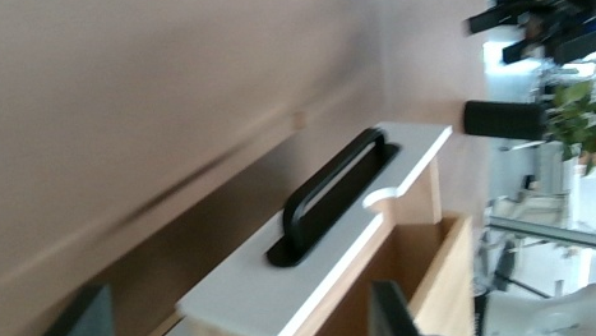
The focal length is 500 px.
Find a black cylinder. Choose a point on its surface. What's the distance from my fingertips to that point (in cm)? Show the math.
Where the fingertips would meet: at (242, 296), depth: about 16.4 cm
Black cylinder: at (491, 119), depth: about 125.4 cm
Forward = object depth - fingertip depth = 125.4 - 16.4 = 109.0 cm
Right of the fingertips: about 56.7 cm
Down from the fingertips: about -3.5 cm
Straight-line distance = sqrt(forward^2 + right^2 + down^2) = sqrt(109.0^2 + 56.7^2 + (-3.5)^2) = 122.9 cm
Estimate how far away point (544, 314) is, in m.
0.942
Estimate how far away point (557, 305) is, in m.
0.941
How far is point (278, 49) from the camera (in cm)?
59.0
